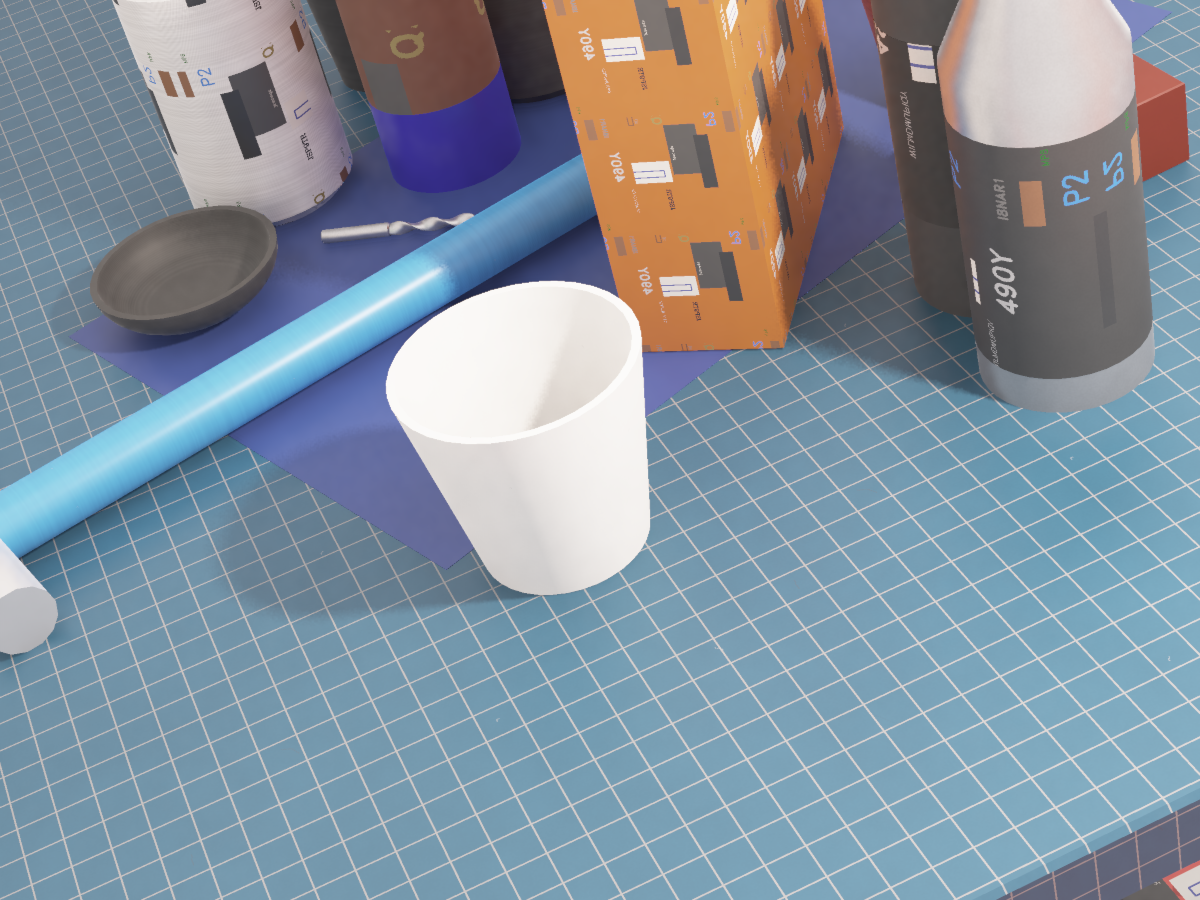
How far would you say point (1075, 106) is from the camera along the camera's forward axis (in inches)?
27.16

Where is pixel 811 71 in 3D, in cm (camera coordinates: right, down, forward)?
(8.4, -15.0, 87.8)

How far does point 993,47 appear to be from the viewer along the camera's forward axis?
68.8cm

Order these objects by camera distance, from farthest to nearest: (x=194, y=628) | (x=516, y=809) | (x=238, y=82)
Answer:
(x=238, y=82) > (x=194, y=628) > (x=516, y=809)

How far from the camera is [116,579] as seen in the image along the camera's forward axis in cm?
80.8

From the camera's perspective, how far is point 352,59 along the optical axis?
3.418 ft

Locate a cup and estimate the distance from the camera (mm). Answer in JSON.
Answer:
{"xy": [553, 475], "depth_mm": 705}

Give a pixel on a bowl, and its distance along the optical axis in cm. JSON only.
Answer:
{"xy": [186, 270], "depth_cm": 95.5}

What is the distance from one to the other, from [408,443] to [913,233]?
203 millimetres

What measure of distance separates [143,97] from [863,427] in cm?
48.1

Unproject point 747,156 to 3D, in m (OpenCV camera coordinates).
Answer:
(0.052, -0.103, 0.778)

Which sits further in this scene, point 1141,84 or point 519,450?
point 1141,84

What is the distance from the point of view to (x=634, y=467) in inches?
28.78

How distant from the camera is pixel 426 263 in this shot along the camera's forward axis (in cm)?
88.1

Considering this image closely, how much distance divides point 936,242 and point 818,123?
0.108 m

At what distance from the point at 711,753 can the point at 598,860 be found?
0.050 meters

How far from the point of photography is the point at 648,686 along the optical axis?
706mm

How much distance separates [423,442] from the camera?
0.708 meters

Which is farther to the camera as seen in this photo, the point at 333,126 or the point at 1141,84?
the point at 333,126
